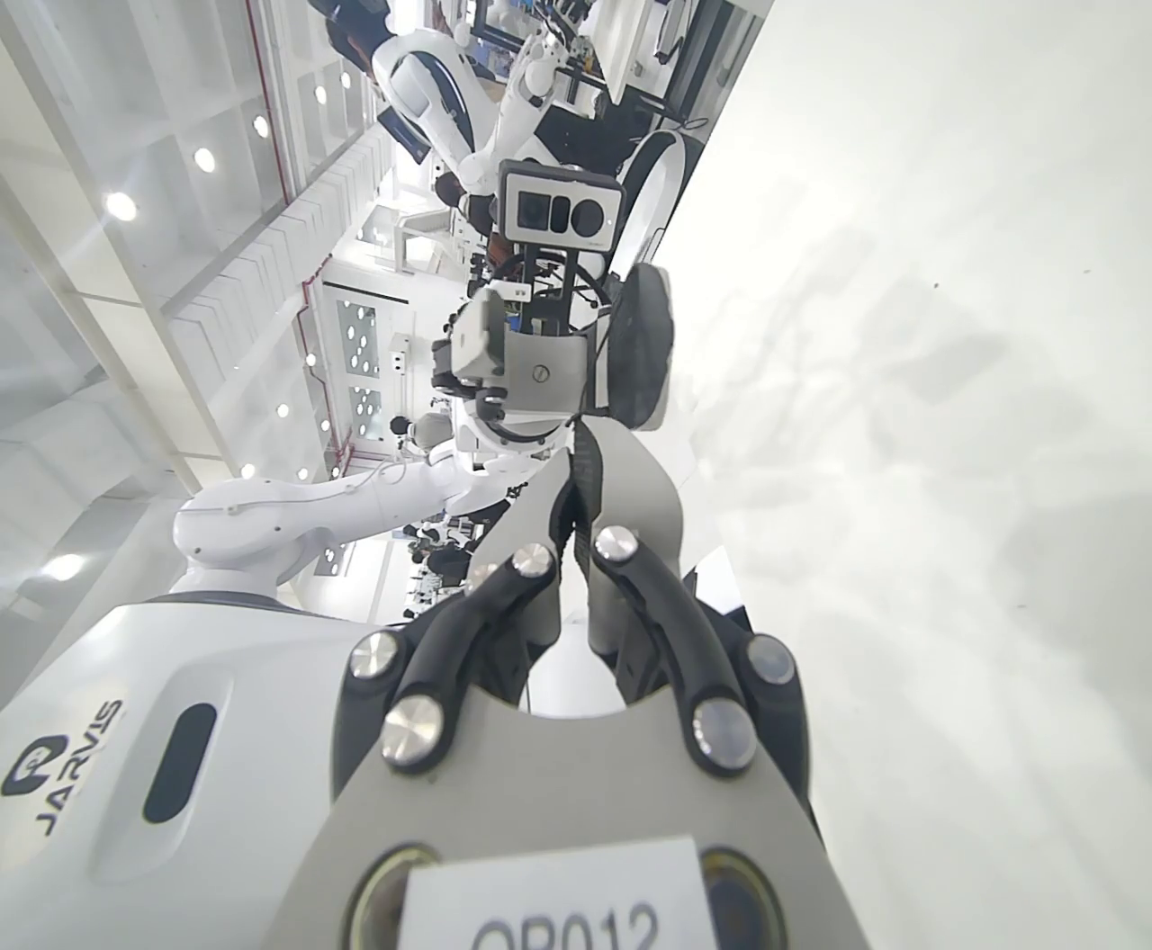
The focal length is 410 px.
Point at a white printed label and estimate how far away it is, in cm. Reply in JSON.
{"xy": [637, 895], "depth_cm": 4.4}
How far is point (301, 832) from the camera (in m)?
0.29
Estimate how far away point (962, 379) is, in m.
0.17
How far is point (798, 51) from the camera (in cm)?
29.1
